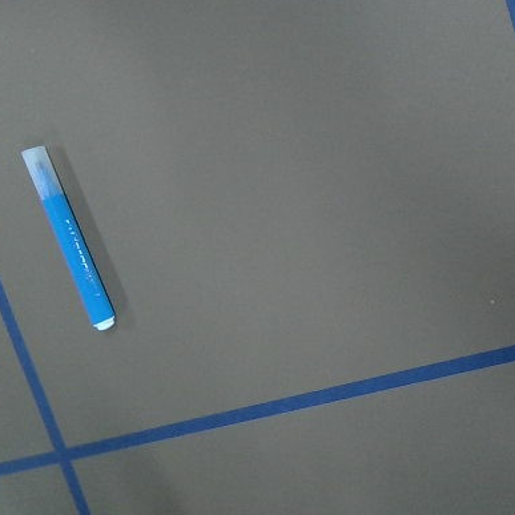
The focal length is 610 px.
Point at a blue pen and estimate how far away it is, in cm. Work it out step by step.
Pixel: (99, 308)
Opposite edges: (31, 147), (107, 328)
Apparent size = √((107 - 31)² + (328 - 147)²) = 196 px
Actual size ≈ 13.4 cm
Distance from the camera = focal length × actual size / apparent size = 610 × 13.4 / 196 = 41.7 cm
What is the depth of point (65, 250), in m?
0.421
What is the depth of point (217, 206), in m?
0.405
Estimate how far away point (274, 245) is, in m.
0.400
